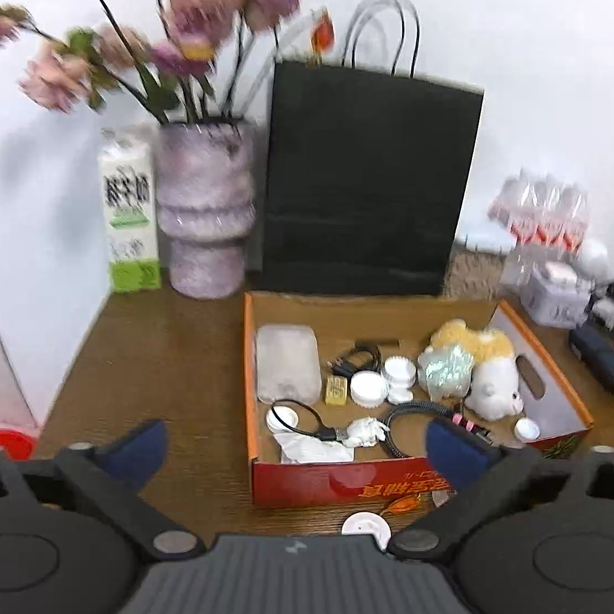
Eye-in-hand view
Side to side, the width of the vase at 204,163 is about 127 mm.
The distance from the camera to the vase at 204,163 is 450 mm.
